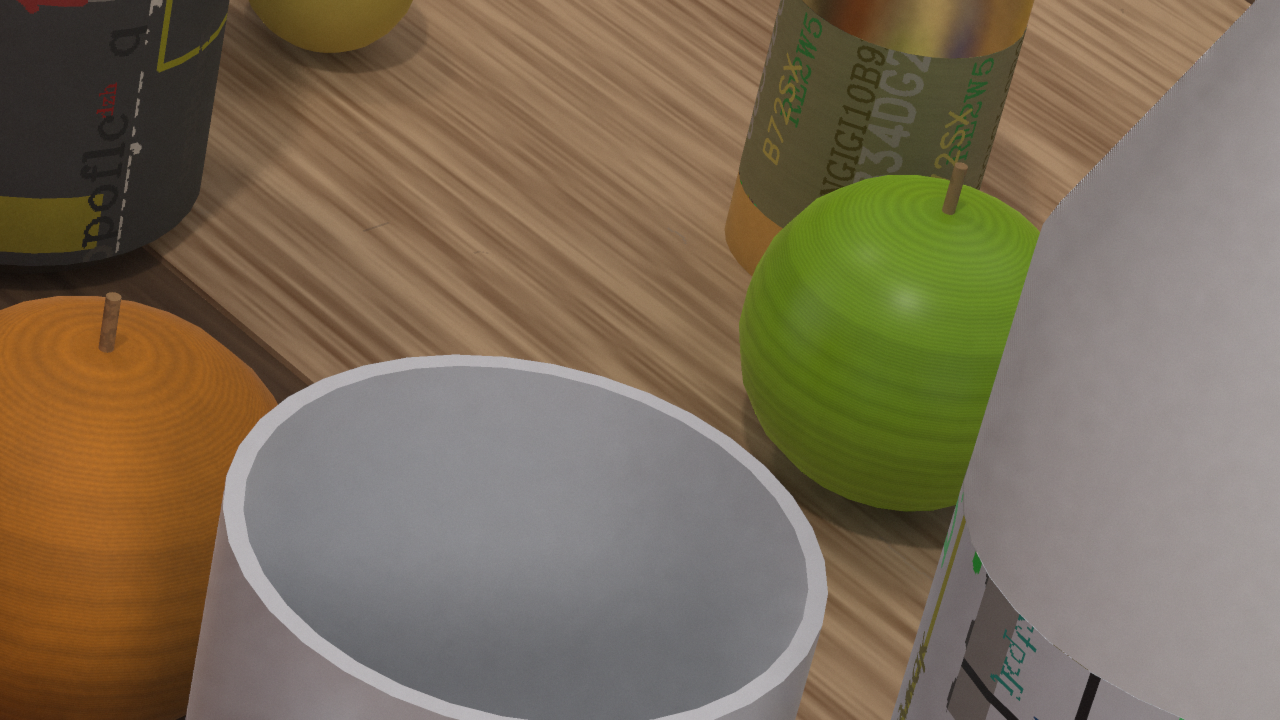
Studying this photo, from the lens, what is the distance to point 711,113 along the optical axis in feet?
2.788

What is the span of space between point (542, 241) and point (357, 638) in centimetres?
18.5

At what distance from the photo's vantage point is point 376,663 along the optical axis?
24.76 inches

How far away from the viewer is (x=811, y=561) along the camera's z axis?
57.3 centimetres

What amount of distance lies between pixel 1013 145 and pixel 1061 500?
413mm

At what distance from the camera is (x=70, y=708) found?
613 mm

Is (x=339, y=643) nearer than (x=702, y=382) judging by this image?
Yes

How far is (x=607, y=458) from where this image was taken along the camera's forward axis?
60.6 cm

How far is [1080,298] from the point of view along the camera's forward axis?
1.488ft

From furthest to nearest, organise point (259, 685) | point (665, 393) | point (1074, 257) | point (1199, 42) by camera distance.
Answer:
point (1199, 42) > point (665, 393) > point (259, 685) > point (1074, 257)

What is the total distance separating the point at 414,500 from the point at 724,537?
5.1 cm

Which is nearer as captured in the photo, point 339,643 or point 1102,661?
point 1102,661

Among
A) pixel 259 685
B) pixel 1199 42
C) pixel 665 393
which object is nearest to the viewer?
pixel 259 685

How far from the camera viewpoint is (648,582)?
2.012ft

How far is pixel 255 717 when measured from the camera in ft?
1.799

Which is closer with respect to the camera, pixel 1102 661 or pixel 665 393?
pixel 1102 661

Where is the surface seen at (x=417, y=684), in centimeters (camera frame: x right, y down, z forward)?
(-3.7, 5.4, 63.4)

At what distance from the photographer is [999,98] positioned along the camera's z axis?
2.548ft

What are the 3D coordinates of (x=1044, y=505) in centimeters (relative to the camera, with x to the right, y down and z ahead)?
(4.9, 1.8, 46.1)

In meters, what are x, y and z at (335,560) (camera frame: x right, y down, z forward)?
(-0.049, 0.032, 0.610)

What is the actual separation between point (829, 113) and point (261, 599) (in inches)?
10.25

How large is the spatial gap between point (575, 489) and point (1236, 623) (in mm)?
181

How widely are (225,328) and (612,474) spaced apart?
16.2 cm
